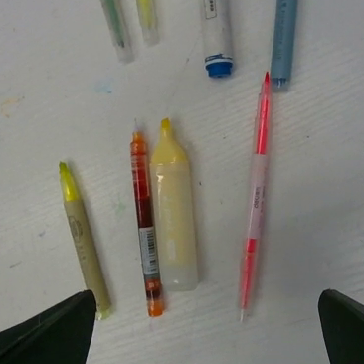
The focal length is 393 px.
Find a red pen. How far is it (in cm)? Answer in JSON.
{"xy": [145, 225], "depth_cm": 24.4}
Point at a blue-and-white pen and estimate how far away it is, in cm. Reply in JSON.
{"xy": [216, 27], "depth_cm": 21.3}
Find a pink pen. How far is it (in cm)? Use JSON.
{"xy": [255, 196], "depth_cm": 23.3}
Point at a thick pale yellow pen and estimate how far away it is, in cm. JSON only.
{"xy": [174, 211], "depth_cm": 23.8}
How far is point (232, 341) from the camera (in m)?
0.251
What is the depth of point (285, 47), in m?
0.211
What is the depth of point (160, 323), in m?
0.259
